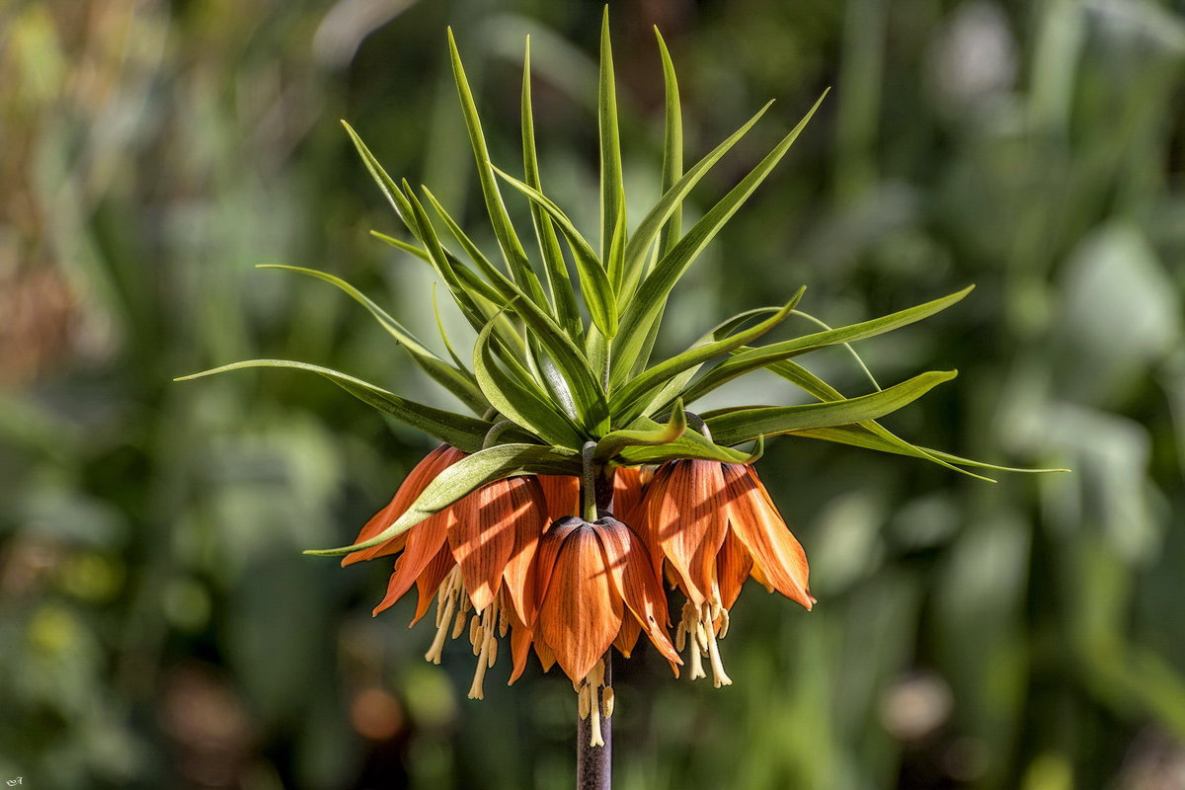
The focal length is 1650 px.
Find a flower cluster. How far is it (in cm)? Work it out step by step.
Location: (588, 563)
Opposite edges: (343, 563), (805, 556)
Apparent size = sqrt((805 - 343)^2 + (563 - 556)^2) = 462 px
Actual size ≈ 11.4 cm
Depth = focal length * actual size / apparent size = 1650 * 11.4 / 462 = 40.7 cm
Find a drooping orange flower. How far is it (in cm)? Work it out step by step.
Location: (468, 560)
Opposite edges: (433, 451), (511, 681)
Apparent size = sqrt((511 - 433)^2 + (681 - 451)^2) = 243 px
Actual size ≈ 6.0 cm
Depth = focal length * actual size / apparent size = 1650 * 6.0 / 243 = 40.7 cm
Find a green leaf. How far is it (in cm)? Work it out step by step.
Location: (383, 402)
Opposite edges: (177, 378), (485, 434)
Apparent size = sqrt((485 - 177)^2 + (434 - 378)^2) = 313 px
Actual size ≈ 7.9 cm
Depth = focal length * actual size / apparent size = 1650 * 7.9 / 313 = 41.6 cm
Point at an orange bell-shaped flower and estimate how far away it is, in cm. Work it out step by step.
Location: (719, 547)
Opposite edges: (703, 462), (729, 682)
Apparent size = sqrt((729 - 703)^2 + (682 - 462)^2) = 222 px
Actual size ≈ 5.5 cm
Depth = focal length * actual size / apparent size = 1650 * 5.5 / 222 = 40.9 cm
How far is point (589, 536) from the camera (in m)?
0.394
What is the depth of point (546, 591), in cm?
40.3
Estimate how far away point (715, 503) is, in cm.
40.5
